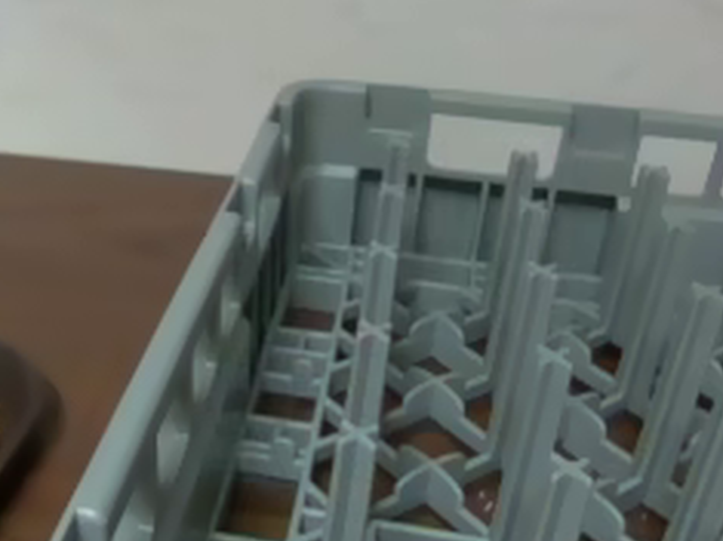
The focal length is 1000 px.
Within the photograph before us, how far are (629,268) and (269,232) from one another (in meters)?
0.17

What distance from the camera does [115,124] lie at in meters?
0.60

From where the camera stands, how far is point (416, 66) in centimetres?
57.6

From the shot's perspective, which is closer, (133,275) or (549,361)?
(549,361)

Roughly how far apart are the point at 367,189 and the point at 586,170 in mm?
97

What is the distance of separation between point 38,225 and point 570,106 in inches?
10.92

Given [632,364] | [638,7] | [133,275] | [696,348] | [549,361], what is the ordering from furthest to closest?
[638,7] > [133,275] > [632,364] > [696,348] > [549,361]

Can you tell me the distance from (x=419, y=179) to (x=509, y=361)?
0.11m

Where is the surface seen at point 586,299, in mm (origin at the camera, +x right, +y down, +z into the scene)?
(101, 14, 485)

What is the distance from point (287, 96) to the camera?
0.44 metres

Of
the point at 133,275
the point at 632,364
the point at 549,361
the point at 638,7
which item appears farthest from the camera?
the point at 638,7

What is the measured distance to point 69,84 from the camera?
58.9cm

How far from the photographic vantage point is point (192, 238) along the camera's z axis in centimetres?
52.6

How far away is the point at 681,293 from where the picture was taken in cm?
44.8

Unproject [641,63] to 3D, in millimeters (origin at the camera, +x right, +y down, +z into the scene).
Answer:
(147, -111, 570)

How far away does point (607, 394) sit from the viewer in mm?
436

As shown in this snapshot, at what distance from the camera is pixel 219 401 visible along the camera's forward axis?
1.035 feet

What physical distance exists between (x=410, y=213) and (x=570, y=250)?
7.5 centimetres

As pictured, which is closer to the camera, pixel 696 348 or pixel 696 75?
pixel 696 348

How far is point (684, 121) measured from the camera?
46.5cm

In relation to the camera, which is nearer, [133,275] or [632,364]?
[632,364]

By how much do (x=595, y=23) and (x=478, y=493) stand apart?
11.78 inches

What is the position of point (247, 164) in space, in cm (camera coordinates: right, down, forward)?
(-4.3, -3.9, 36.6)
